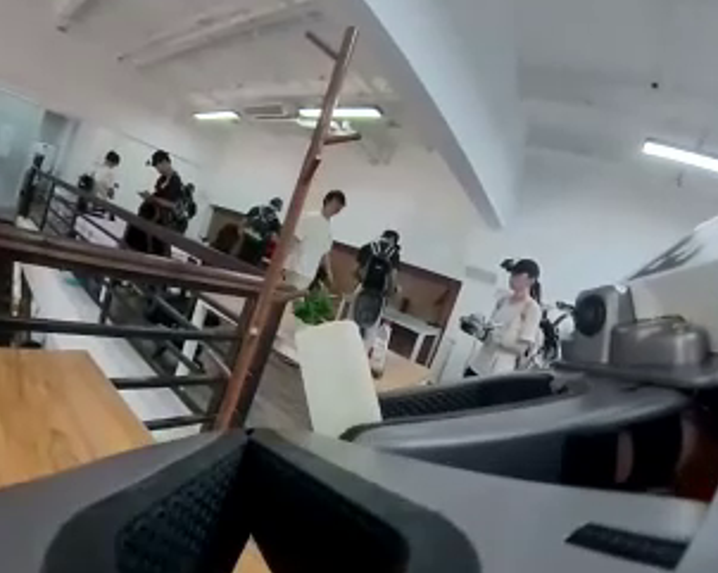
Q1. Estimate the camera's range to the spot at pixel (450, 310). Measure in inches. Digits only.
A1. 176.5

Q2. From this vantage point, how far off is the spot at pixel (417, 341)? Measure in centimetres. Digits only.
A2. 408.6

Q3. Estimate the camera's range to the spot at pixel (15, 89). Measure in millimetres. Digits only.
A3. 2975

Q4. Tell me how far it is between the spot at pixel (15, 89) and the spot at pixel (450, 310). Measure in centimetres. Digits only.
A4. 655.4

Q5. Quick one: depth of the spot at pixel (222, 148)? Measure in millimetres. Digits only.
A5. 5308

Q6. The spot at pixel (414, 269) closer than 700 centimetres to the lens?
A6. yes

